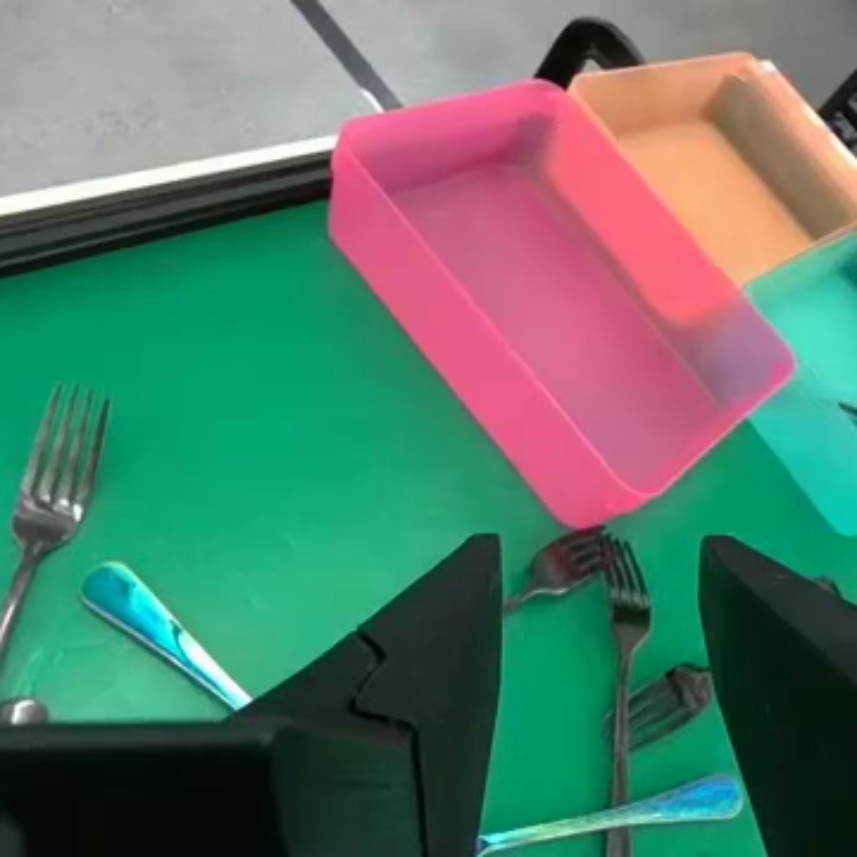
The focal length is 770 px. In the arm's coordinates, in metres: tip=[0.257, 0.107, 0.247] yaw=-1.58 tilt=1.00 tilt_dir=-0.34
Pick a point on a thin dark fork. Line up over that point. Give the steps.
Thin dark fork: at (65, 448)
Where the gripper would land: (267, 797)
Error right in the image ≈ -0.107 m
Error up in the image ≈ 0.127 m
Image right, in the arm's axes = (cos(yaw), sin(yaw)) = (cos(-1.58), sin(-1.58)) = (-0.009, -1.000)
Image up, in the arm's axes = (-sin(yaw), cos(yaw)) = (1.000, -0.009)
Move = error right × image right + error up × image up = -0.107 × (-0.009, -1.000) + 0.127 × (1.000, -0.009) = (0.128, 0.106) m
Goal = tip + move = (0.257, 0.107) + (0.128, 0.106) = (0.385, 0.213) m
Length of the move = √(0.128² + 0.106²) = 0.166 m
Lined up to begin with (within 0.02 m)? 0.166 ≥ 0.02, so no
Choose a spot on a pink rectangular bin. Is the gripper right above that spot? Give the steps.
Pink rectangular bin: at (605, 353)
Where the gripper would land: (267, 797)
Error right in the image ≈ 0.165 m
Error up in the image ≈ 0.276 m
Image right, in the arm's axes = (cos(yaw), sin(yaw)) = (cos(-1.58), sin(-1.58)) = (-0.009, -1.000)
Image up, in the arm's axes = (-sin(yaw), cos(yaw)) = (1.000, -0.009)
Move = error right × image right + error up × image up = 0.165 × (-0.009, -1.000) + 0.276 × (1.000, -0.009) = (0.275, -0.167) m
Goal = tip + move = (0.257, 0.107) + (0.275, -0.167) = (0.532, -0.060) m
Length of the move = √(0.275² + (-0.167)²) = 0.322 m
Lined up (within 0.02 m)? 0.322 ≥ 0.02, so no
